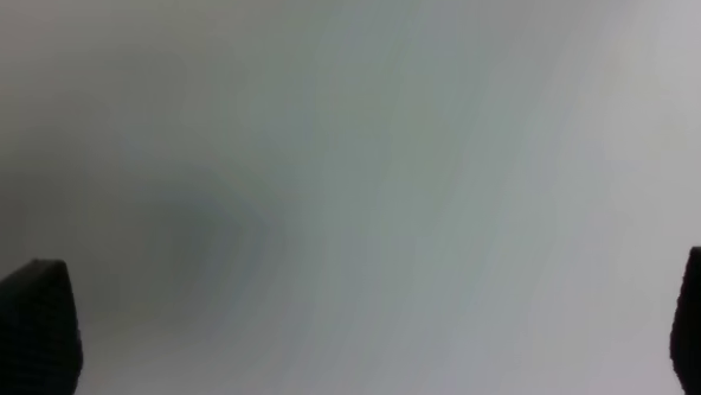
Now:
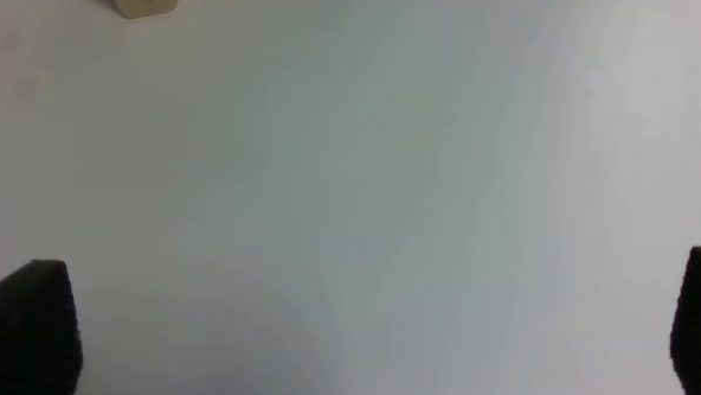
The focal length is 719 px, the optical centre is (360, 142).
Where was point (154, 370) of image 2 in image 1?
[145, 292]
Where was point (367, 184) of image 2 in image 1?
[391, 145]
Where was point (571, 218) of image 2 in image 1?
[585, 226]
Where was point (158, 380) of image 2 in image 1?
[147, 302]
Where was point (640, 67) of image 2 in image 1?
[696, 77]
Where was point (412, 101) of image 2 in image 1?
[455, 63]
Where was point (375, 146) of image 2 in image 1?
[407, 105]
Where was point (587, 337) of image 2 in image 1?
[571, 350]
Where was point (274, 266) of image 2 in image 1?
[281, 211]
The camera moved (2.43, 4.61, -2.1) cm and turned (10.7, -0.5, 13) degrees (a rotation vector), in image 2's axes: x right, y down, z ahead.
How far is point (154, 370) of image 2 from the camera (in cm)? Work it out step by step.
Match in image 1: (145, 292)
Lens distortion: small
With the camera's turn undone = (145, 292) rotated by (-10.7, 0.5, -13) degrees = (195, 486)
Parallax in y = 486 - 370 = 116 px
Pixels from centre = 486 - 142 = 344 px
Depth = (focal length * move down - pixels from centre * move ahead) / parallax = (719 * 4.61 - 344 * (-2.1)) / 116 = (3314.59 - (-722.4)) / 116 = 4036.99 / 116 = 34.8 cm
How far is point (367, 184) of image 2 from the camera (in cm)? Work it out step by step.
Match in image 1: (391, 145)
Lens distortion: small
With the camera's turn undone = (391, 145) rotated by (-10.7, 0.5, -13) degrees = (413, 272)
Parallax in y = 272 - 184 = 88 px
Pixels from centre = 272 - 142 = 130 px
Depth = (focal length * move down - pixels from centre * move ahead) / parallax = (719 * 4.61 - 130 * (-2.1)) / 88 = (3314.59 - (-273)) / 88 = 3587.59 / 88 = 40.8 cm
